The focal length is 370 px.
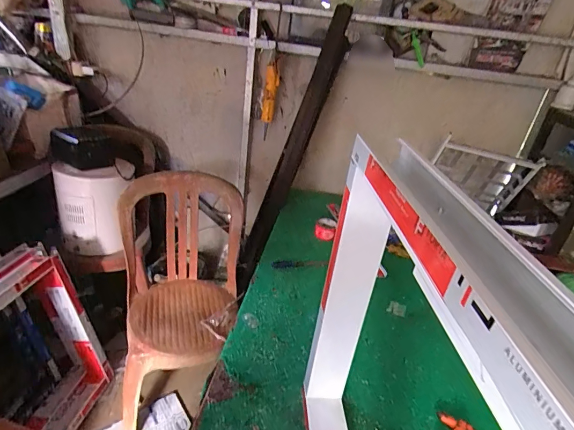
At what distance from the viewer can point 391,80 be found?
1.51 metres

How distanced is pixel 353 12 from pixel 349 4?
0.03 meters

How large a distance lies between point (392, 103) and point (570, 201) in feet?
2.41

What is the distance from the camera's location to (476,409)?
82.5 centimetres

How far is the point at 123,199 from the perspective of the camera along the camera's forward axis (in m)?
1.17

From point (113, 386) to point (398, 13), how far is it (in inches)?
68.84

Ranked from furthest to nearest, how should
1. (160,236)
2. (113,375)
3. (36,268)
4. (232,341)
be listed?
1. (160,236)
2. (113,375)
3. (36,268)
4. (232,341)

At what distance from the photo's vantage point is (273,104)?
4.974ft

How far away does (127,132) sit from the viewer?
151.1 centimetres

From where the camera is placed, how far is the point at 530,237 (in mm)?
1309

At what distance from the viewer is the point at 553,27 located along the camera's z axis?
141.0 cm

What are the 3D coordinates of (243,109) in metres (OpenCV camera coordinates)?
(-0.173, -0.425, 1.503)

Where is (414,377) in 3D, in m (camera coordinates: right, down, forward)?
(0.303, 0.387, 0.891)

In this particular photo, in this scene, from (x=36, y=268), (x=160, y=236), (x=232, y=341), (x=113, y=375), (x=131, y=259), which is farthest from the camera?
(x=160, y=236)

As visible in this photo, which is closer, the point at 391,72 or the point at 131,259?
the point at 131,259

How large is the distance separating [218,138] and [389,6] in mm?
869

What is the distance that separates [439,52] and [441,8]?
0.495ft

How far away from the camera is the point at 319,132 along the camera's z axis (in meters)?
1.59

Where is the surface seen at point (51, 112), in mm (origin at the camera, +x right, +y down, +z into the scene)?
(-812, -352, 1292)

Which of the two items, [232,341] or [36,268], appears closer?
[232,341]

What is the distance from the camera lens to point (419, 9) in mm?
1373

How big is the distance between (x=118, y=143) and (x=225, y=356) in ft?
2.83
